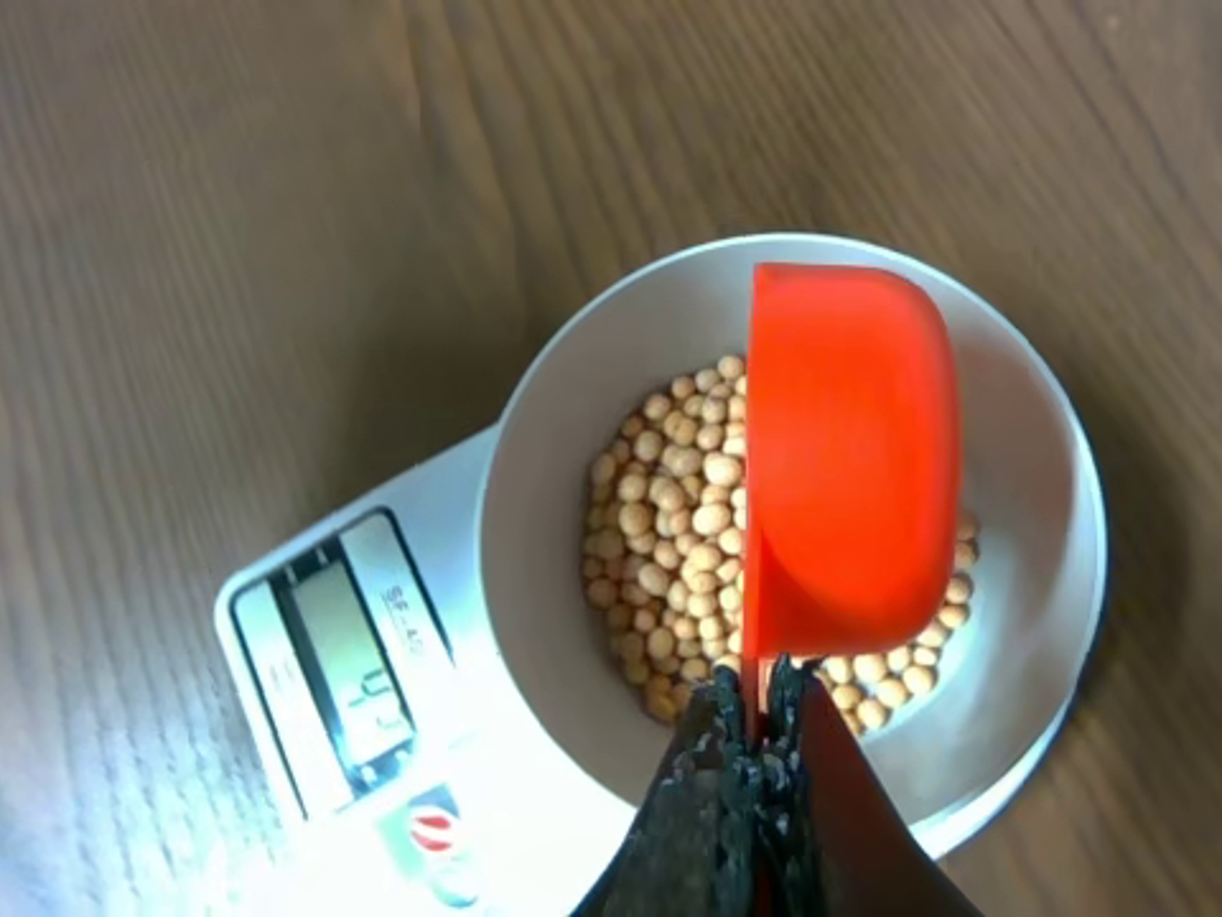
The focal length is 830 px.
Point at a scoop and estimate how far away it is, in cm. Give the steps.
Pixel: (854, 390)
Endpoints: (847, 653), (857, 268)
Apparent size = sqrt((857 - 847)^2 + (653 - 268)^2) = 385 px
Real size ≈ 4.9 cm
Depth = focal length * real size / apparent size = 830 * 4.9 / 385 = 10.6 cm
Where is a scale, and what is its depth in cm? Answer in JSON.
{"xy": [446, 816], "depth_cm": 20.9}
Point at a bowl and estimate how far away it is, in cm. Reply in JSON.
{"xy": [955, 752], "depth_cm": 15.7}
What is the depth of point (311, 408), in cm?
26.0
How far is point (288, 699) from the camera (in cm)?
22.2
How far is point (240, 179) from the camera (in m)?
0.282
